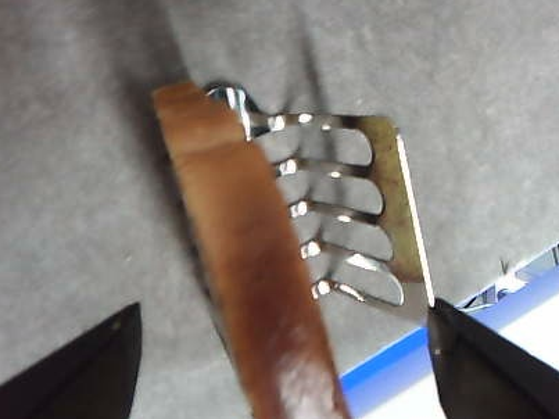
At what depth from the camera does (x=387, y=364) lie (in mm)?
305

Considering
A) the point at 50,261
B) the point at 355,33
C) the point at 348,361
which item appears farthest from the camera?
the point at 348,361

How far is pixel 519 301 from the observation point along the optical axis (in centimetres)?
34.1

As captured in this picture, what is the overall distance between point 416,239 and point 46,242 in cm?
13.1

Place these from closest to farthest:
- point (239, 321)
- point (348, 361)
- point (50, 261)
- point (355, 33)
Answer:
point (239, 321), point (50, 261), point (355, 33), point (348, 361)

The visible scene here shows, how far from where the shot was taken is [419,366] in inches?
12.39

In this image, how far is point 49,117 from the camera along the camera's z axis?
218 mm

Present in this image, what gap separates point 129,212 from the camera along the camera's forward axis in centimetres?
23.6

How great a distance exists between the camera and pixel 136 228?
238 mm

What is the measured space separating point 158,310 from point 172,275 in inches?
0.57

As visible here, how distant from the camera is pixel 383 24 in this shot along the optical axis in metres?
0.27

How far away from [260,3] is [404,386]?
19.2cm

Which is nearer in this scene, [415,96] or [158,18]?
[158,18]

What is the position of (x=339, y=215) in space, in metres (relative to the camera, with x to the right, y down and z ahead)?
(0.025, 0.003, 0.268)

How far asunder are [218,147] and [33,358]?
0.14 meters

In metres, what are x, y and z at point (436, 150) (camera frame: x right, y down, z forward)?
(0.073, -0.028, 0.293)

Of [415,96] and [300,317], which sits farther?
[415,96]

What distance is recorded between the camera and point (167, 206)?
0.24 meters

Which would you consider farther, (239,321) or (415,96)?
(415,96)

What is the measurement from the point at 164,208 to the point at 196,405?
84 mm

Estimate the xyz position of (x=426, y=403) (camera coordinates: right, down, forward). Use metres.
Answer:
(0.074, 0.097, 0.318)

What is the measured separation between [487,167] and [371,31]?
3.70 inches

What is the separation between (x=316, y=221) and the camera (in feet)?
0.90
